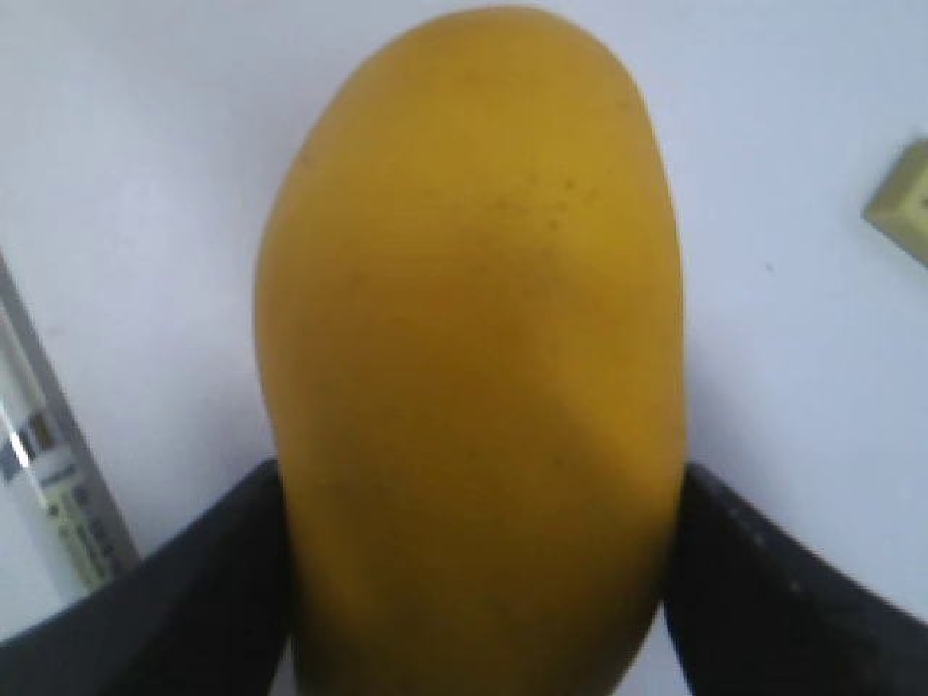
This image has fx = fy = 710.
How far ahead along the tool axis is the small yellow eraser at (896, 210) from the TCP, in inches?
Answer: About 1.8 in along the axis.
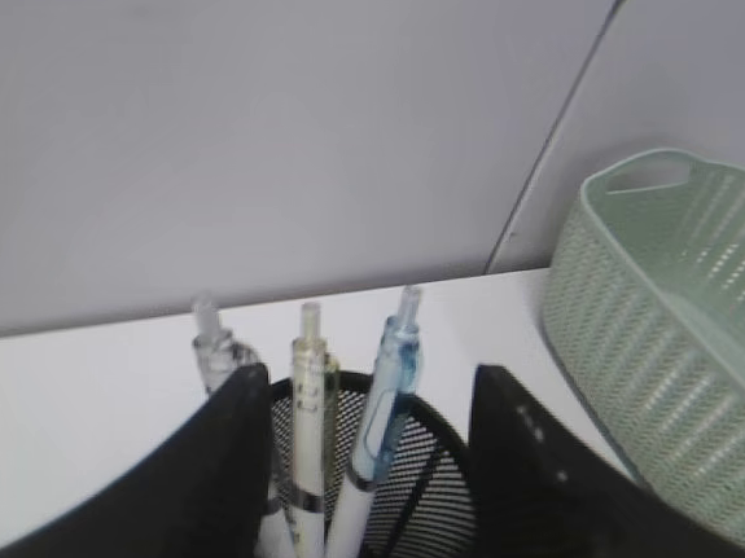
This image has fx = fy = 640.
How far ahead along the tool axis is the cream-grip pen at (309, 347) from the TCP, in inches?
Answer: About 2.6 in along the axis.
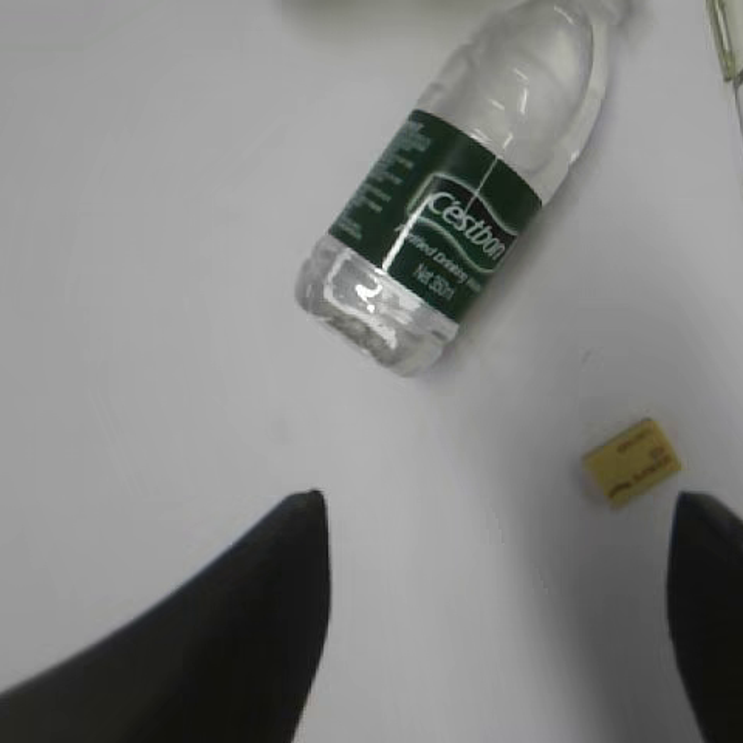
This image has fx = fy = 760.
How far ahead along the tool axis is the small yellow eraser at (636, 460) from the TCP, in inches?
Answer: About 6.2 in along the axis.
